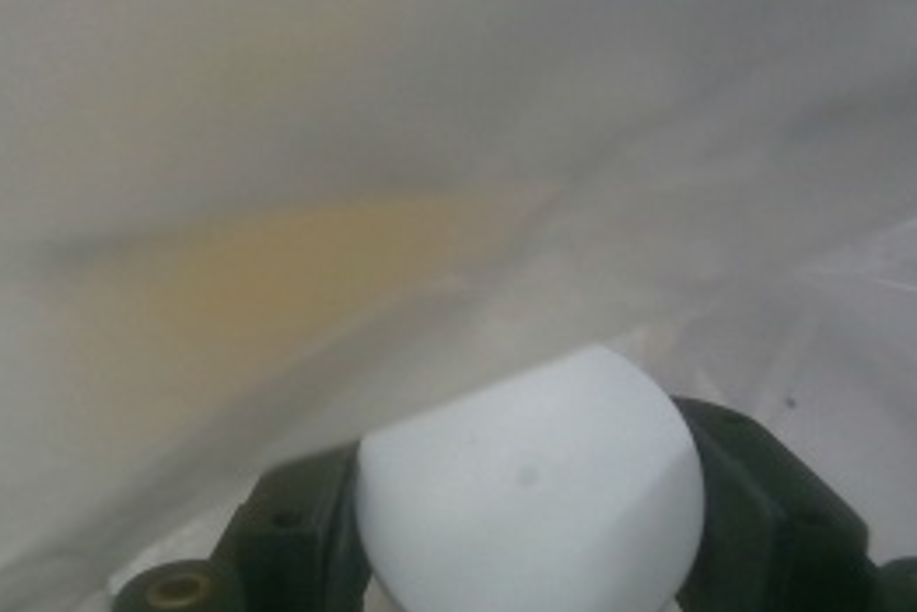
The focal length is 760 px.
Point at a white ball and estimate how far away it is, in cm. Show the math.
Pixel: (530, 491)
Edges: (384, 585), (699, 459)
Span in pixels = √((699 - 384)² + (585 - 459)²) = 339 px
Physical span ≈ 3.6 cm
Distance from the camera = focal length × physical span / span in pixels = 760 × 3.6 / 339 = 8.1 cm
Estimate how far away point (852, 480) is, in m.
0.154
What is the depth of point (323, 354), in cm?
16.0
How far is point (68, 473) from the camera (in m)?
0.144
